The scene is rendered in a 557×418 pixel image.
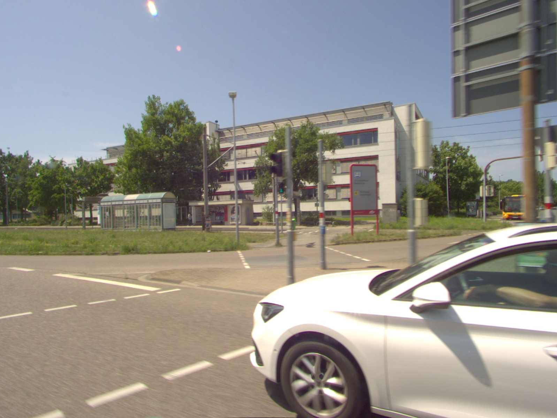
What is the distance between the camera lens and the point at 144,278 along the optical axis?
28.6 ft

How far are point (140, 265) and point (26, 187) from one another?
66.9 m

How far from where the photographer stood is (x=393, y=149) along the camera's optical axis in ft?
137

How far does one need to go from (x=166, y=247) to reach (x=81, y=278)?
6.80 m

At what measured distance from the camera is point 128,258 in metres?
13.5

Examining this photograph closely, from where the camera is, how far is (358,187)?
18.5 m

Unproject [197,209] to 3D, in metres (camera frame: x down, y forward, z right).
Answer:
(0.10, 40.01, -9.55)

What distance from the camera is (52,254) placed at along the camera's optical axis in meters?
15.4

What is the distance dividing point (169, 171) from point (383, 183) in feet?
84.9

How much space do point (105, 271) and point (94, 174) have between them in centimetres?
4611

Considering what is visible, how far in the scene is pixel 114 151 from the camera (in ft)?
224

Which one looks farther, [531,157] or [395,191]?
[395,191]

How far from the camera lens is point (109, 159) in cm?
6285

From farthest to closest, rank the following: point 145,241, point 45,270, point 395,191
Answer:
1. point 395,191
2. point 145,241
3. point 45,270

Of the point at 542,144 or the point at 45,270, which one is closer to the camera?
the point at 542,144

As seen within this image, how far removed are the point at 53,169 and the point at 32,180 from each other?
25.7 ft

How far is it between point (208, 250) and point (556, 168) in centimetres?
1230

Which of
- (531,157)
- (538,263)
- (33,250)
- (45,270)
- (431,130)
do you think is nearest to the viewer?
(538,263)

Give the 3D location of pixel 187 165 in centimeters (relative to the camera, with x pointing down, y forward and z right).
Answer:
(-492, 3957, -1071)

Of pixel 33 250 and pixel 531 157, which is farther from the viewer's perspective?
pixel 33 250

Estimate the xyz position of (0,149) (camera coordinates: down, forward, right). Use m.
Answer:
(-10.44, 59.98, -50.48)

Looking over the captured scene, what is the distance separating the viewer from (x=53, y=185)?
52.4m

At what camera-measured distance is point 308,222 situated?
34632 millimetres
